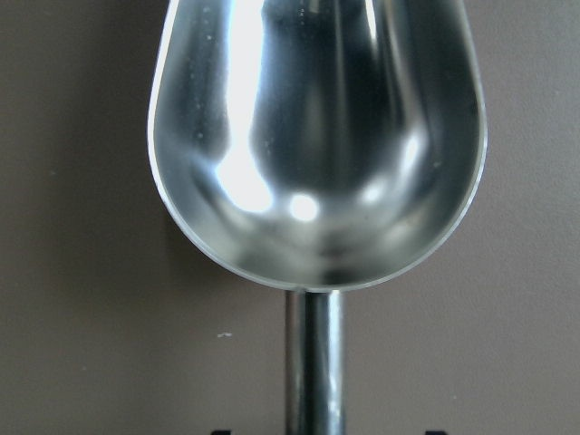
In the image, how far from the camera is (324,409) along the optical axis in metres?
0.132

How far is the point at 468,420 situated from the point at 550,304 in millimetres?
57

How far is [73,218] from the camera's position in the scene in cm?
16.4

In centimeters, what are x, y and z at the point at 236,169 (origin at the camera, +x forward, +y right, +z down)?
(14.1, -1.8, -1.6)

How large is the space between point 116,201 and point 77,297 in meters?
0.042

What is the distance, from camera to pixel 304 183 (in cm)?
14.6

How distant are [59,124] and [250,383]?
127 mm

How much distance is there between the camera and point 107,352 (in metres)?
0.169

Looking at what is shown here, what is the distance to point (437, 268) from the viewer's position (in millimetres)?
166

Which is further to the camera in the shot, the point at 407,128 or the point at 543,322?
the point at 543,322

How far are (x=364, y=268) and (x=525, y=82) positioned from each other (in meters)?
0.099

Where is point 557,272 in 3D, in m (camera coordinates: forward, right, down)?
(0.167, 0.106, 0.022)

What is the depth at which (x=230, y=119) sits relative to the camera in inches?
5.55

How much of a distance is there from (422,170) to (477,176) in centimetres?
1.7

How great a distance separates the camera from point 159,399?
0.171 meters

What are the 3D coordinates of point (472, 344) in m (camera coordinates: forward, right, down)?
(0.169, 0.073, 0.052)

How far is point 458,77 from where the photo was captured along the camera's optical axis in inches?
5.58

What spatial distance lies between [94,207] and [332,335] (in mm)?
104

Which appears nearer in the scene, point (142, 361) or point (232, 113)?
point (232, 113)

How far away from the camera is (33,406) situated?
17.1 centimetres

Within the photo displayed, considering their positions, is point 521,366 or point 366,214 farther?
point 521,366
